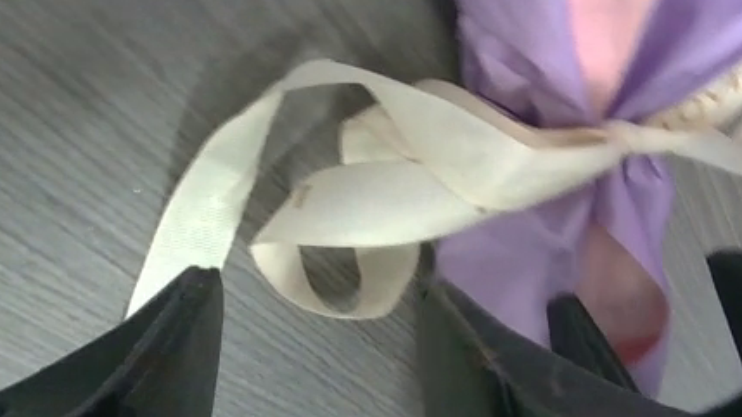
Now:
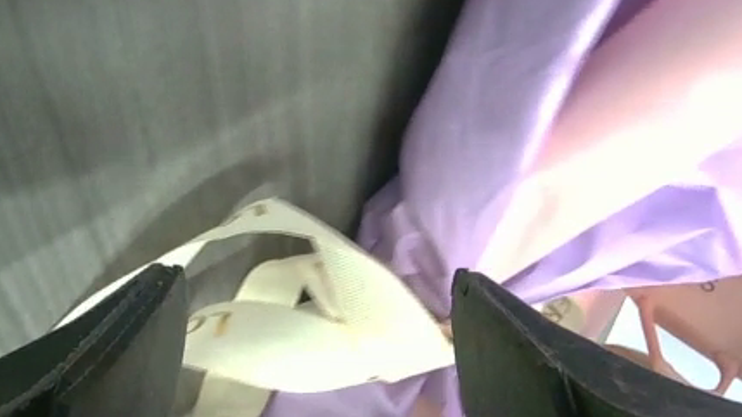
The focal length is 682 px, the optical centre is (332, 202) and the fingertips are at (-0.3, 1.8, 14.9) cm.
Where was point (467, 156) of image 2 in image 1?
out of view
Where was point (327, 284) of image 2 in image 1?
[397, 130]
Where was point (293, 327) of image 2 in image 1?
[376, 181]
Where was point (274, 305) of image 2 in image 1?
[359, 164]
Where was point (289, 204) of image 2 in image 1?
[337, 64]
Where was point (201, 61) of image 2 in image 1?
out of view
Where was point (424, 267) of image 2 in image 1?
[525, 74]
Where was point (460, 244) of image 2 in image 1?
[543, 43]
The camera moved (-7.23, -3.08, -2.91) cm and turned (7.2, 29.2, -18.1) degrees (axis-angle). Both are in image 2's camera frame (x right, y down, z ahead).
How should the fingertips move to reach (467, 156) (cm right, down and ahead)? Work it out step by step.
Match in image 1: out of view, so can't triangulate
Depth ≈ 19.8 cm
Right of the camera = (x - centre x) × depth / focal length = (467 - 332) × 19.8 / 682 = 3.9 cm
Down from the camera = (y - centre y) × depth / focal length = (156 - 202) × 19.8 / 682 = -1.3 cm
Offset = (right, down, depth) - fingertips = (3.9, -1.3, 19.8) - (-0.3, 1.8, 14.9) = (4.2, -3.1, 4.9) cm
Between the fingers? no
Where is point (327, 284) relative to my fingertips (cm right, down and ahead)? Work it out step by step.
Match in image 1: (397, 130)
Lens distortion: small
Corrected for the turn = (397, 130) rotated by (-7.2, -29.2, 18.1) degrees = (46, 181)
Parallax in x = 46 - 327 = -281 px
Pixels from centre = 46 - 332 = -286 px
Depth = (focal length × move right - pixels from centre × move ahead) / parallax = (682 × (-7.23) - (-286) × (-2.91)) / (-281) = (-4930.86 - 832.26) / (-281) = -5763.12 / (-281) = 20.5 cm
Right of the camera = (x - centre x) × depth / focal length = (327 - 332) × 20.5 / 682 = -0.2 cm
Down from the camera = (y - centre y) × depth / focal length = (284 - 202) × 20.5 / 682 = 2.5 cm
Offset = (right, down, depth) - fingertips = (-0.2, 2.5, 20.5) - (-0.3, 1.8, 14.9) = (0.1, 0.7, 5.6) cm
Between the fingers? no
